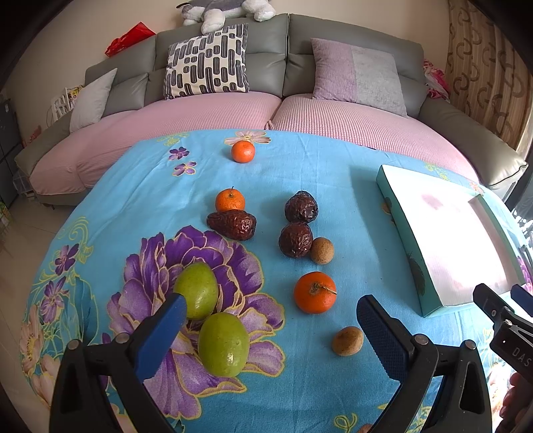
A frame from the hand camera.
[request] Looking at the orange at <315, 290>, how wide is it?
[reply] 33 mm.
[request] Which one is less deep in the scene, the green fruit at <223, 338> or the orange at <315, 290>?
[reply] The green fruit.
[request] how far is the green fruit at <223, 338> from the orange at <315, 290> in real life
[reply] 75 mm.
